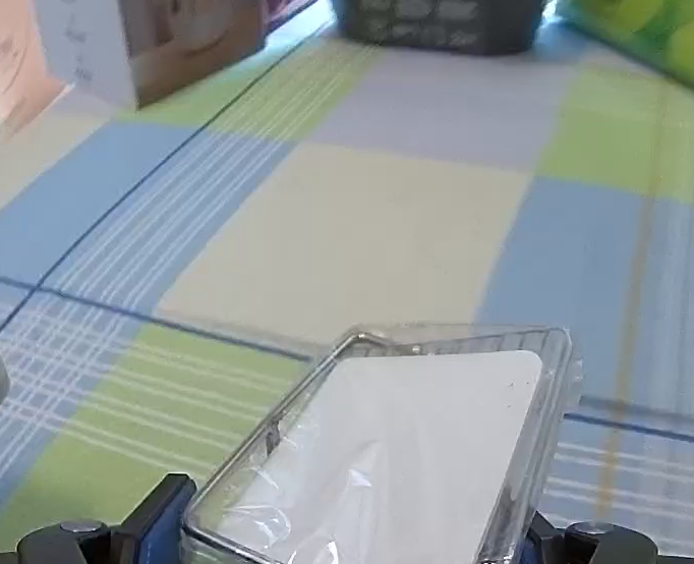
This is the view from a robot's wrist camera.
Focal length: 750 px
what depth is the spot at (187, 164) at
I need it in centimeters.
about 45.7 centimeters
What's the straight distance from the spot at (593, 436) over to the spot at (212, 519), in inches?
about 7.9 inches
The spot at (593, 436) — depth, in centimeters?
about 28.5 centimeters
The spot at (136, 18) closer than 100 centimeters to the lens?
yes
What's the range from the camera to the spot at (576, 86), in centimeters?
about 52.0 centimeters
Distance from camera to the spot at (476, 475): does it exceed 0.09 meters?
yes
